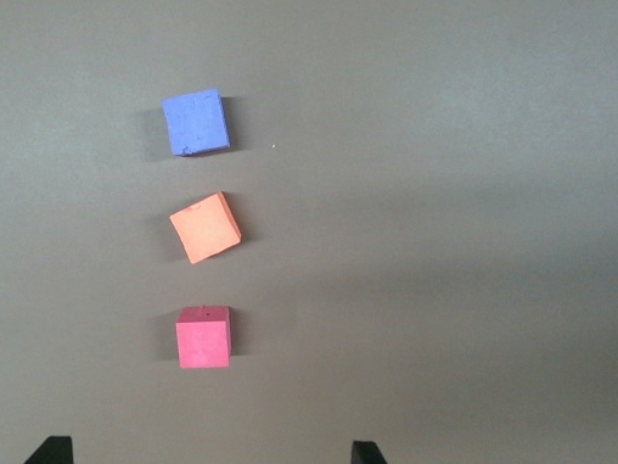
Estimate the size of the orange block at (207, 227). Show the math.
Real span ≈ 6.5 cm
Edges: (181, 239), (232, 216)
Span in the image = √((232 - 181)² + (239 - 216)²) = 56 px
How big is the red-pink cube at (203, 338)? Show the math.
Real span ≈ 7.8 cm
Edges: (203, 306), (203, 367)
Span in the image = 367 - 306 = 61 px
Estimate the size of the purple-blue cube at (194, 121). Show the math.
Real span ≈ 6.0 cm
Edges: (189, 94), (201, 151)
Span in the image = √((201 - 189)² + (151 - 94)²) = 58 px
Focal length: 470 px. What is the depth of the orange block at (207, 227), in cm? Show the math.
Distance = focal length · real span / span in the image = 470 · 6.5 / 56 = 54.6 cm
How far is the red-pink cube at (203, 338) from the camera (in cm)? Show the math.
Distance = focal length · real span / span in the image = 470 · 7.8 / 61 = 60.1 cm
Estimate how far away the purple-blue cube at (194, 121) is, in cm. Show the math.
Distance = focal length · real span / span in the image = 470 · 6.0 / 58 = 48.6 cm
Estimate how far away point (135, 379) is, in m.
0.65
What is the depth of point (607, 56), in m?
0.53
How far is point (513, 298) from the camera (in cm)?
60.5
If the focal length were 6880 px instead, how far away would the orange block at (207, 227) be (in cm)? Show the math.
Distance = focal length · real span / span in the image = 6880 · 6.5 / 56 = 798.6 cm
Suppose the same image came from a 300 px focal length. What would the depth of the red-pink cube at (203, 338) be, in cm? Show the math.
Distance = focal length · real span / span in the image = 300 · 7.8 / 61 = 38.4 cm
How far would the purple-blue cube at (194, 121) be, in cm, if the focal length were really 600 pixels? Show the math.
Distance = focal length · real span / span in the image = 600 · 6.0 / 58 = 62.1 cm
